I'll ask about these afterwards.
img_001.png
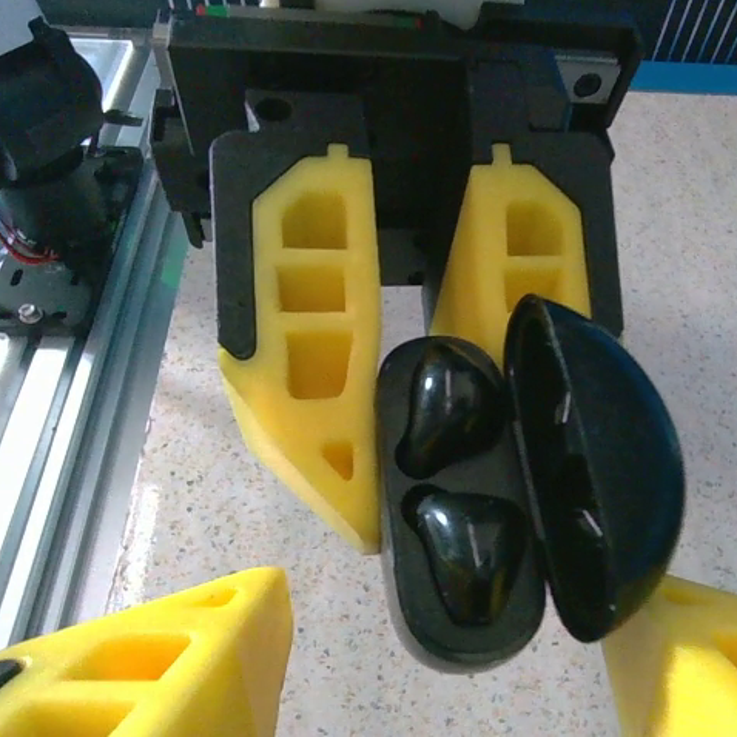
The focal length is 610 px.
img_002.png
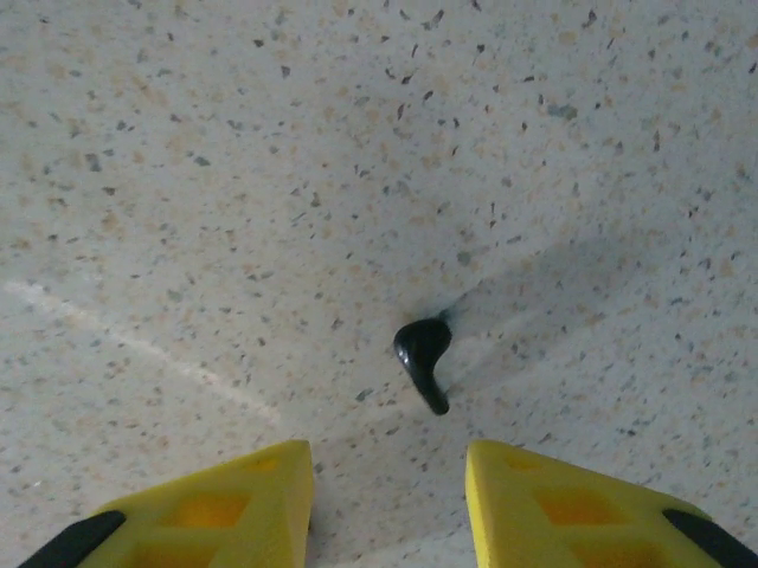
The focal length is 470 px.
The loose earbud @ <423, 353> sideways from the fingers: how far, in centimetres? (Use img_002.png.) right: 1.0 cm
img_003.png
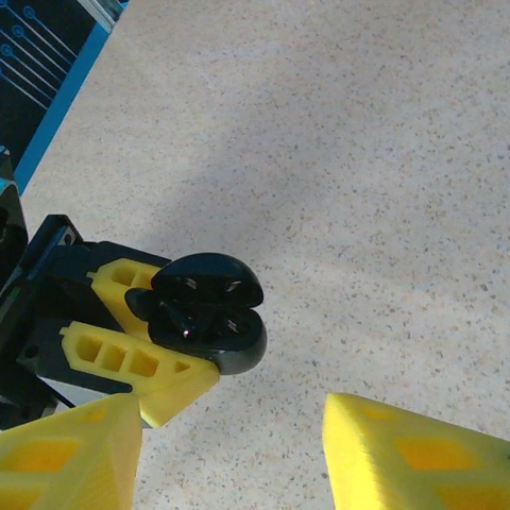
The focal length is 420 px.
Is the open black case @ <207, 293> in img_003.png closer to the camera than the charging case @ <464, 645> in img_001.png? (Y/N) N
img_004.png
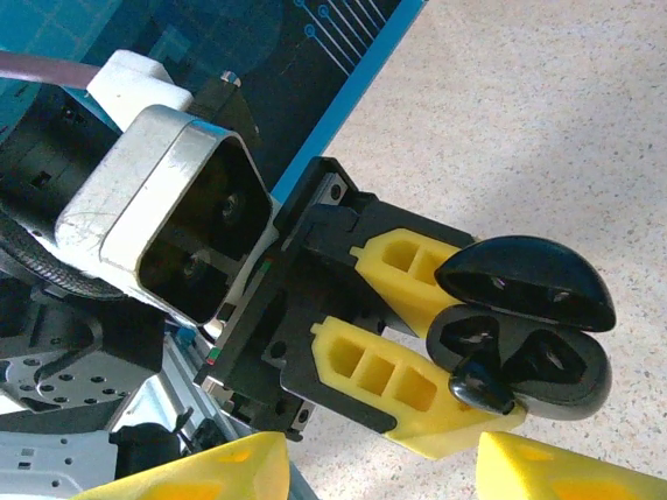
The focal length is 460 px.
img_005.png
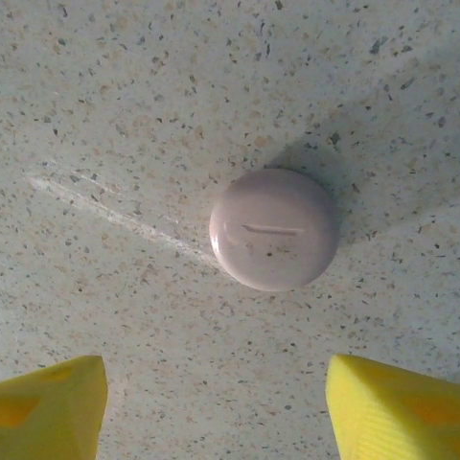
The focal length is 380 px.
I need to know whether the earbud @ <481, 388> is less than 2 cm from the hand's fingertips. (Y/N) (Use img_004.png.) N
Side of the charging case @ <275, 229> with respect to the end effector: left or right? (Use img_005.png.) right
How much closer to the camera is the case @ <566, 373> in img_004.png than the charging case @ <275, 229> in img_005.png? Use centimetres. 2.1 cm
